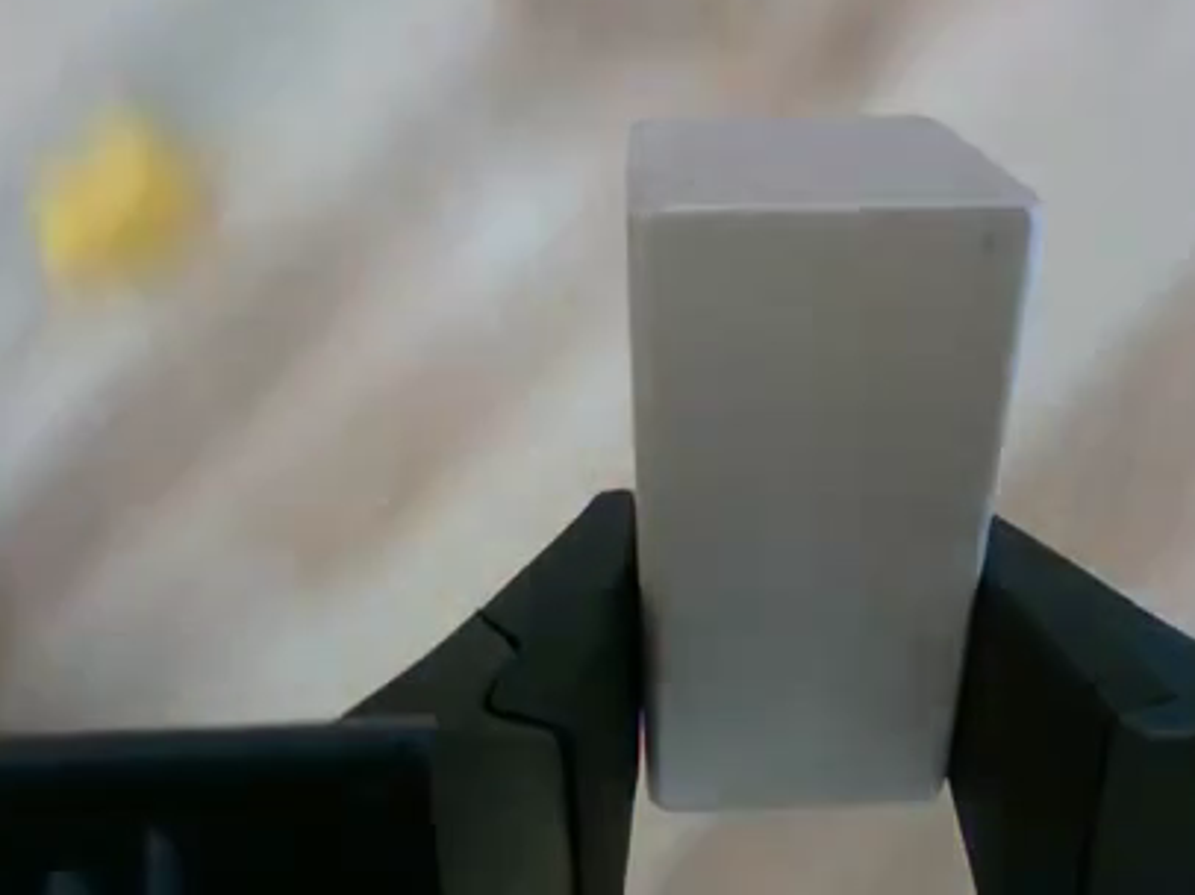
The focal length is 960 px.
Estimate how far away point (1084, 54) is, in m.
0.243
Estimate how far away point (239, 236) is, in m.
0.229
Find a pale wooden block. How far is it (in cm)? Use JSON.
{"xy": [831, 231], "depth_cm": 6.8}
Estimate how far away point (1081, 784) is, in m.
0.065
